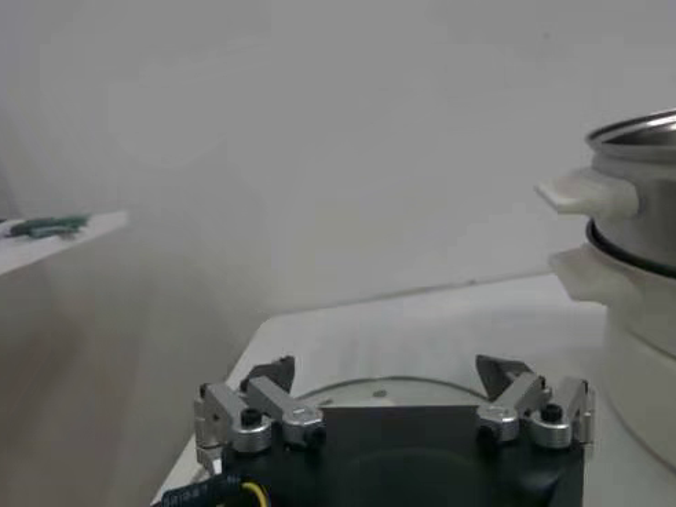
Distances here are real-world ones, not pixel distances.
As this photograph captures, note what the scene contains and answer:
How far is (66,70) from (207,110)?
0.648 feet

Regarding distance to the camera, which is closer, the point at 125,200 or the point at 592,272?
the point at 592,272

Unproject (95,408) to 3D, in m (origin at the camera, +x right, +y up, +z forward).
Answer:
(-0.419, -0.268, 0.799)

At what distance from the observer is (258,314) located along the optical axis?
0.719 m

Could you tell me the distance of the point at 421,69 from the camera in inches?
23.26

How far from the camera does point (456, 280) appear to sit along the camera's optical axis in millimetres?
673

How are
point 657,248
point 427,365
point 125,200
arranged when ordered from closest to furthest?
point 657,248 → point 427,365 → point 125,200

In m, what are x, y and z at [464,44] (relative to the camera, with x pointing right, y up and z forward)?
(0.164, 0.269, 0.576)

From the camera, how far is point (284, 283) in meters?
0.699

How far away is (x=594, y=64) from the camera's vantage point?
22.33 inches

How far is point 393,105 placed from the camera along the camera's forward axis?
1.993 feet

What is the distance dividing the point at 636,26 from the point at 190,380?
828 mm

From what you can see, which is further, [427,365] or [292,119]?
[292,119]

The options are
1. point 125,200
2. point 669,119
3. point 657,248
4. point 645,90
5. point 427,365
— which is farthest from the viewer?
point 125,200

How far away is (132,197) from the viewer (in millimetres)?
682

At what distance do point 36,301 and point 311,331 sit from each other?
1.519 ft

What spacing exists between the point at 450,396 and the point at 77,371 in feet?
2.159

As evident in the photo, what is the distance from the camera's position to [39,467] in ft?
2.786

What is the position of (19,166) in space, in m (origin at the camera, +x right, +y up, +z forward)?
(-0.464, 0.128, 0.684)

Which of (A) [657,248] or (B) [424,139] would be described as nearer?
(A) [657,248]

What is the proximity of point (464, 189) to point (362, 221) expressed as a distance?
0.152 m

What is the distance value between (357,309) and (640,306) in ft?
1.436

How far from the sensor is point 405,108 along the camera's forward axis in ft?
1.992
